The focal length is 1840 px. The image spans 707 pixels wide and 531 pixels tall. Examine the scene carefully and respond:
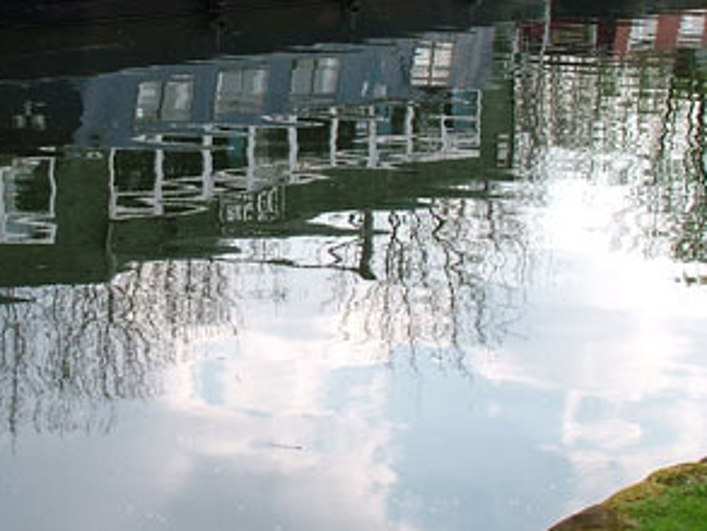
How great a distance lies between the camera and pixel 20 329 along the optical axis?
29.5 ft

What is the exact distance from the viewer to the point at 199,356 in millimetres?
8725

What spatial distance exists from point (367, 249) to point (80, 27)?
11.2 m

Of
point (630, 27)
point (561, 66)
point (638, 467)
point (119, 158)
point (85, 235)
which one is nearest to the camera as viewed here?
point (638, 467)

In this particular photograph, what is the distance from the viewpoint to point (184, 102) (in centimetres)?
1648

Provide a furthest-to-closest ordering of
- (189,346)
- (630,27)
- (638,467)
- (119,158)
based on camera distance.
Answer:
(630,27) > (119,158) > (189,346) > (638,467)

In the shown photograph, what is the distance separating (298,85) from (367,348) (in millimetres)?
9060

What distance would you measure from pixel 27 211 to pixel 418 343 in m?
3.73

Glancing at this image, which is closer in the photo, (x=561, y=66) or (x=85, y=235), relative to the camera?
(x=85, y=235)

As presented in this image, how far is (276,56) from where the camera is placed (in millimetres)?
19890

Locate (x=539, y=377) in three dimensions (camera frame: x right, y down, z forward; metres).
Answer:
(0.85, 0.51, 8.56)

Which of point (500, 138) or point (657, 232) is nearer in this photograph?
point (657, 232)

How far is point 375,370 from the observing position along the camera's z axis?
28.1 ft

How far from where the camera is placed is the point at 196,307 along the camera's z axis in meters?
9.58

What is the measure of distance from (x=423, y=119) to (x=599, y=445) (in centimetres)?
845

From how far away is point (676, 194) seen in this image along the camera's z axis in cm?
1291

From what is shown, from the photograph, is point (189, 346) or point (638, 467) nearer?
point (638, 467)

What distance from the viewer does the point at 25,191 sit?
489 inches

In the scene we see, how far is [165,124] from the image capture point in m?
15.3

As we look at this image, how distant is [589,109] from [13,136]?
5460 mm

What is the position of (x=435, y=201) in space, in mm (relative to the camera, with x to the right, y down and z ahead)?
(549, -431, 12408)

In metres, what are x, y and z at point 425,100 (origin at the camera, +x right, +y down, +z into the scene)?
(0.67, -1.53, 17.00)

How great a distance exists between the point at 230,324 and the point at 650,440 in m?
2.40
